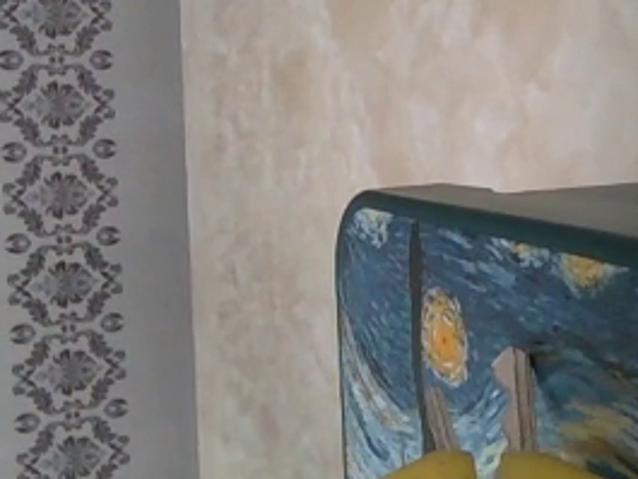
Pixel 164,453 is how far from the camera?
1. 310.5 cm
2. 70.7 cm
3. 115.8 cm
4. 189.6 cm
2.
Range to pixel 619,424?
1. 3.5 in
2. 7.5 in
1.
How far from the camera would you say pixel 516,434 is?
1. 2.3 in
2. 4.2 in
2.
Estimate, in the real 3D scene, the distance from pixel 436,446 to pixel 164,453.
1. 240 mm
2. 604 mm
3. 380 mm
2.
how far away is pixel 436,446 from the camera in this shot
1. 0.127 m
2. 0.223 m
1.
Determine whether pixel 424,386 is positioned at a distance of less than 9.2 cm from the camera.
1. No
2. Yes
1.
